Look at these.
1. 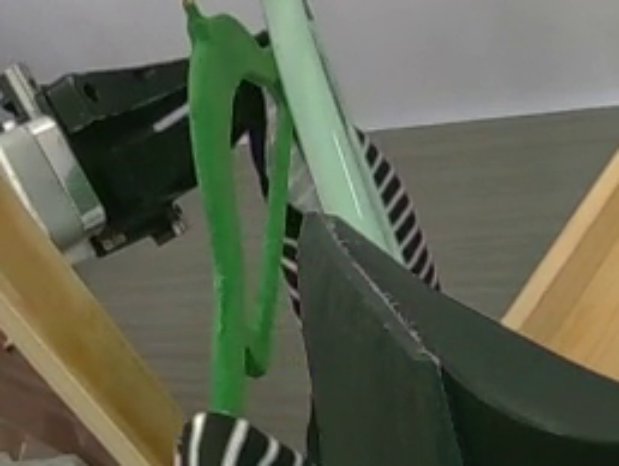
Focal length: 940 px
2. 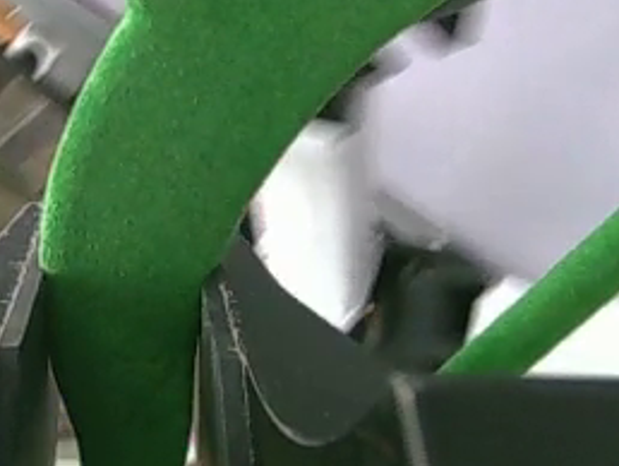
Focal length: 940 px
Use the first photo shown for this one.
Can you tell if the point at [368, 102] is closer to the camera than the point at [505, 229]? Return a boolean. False
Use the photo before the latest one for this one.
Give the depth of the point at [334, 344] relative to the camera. Around 12.6 centimetres
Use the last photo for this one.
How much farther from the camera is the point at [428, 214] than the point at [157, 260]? Around 73.3 centimetres
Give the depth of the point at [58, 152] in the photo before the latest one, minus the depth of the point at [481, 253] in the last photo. -57.2 centimetres
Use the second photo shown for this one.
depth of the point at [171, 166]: Around 10.7 centimetres
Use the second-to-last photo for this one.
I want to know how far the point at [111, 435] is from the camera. Around 26.0 centimetres
